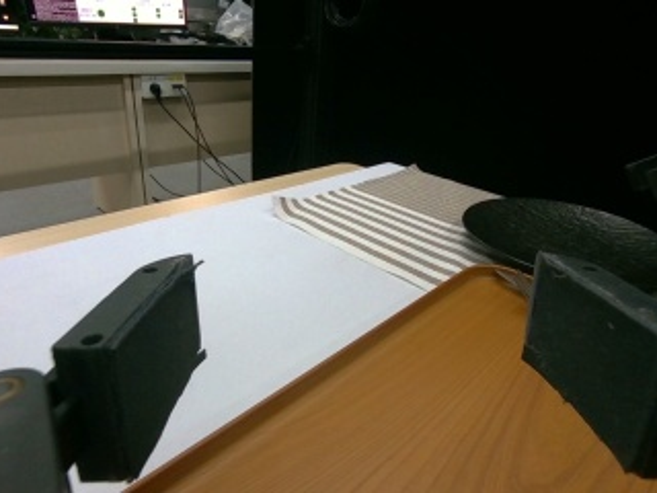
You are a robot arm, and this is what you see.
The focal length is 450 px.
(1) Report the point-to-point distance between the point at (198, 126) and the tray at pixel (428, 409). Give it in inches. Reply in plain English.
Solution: Estimated: 65.1 inches.
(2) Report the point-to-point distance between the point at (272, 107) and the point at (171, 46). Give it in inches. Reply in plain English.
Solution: Estimated: 19.1 inches.
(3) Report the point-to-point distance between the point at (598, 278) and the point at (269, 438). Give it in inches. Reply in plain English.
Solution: Estimated: 7.6 inches.
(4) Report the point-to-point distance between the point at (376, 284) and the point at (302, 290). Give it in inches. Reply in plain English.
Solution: Estimated: 2.6 inches.
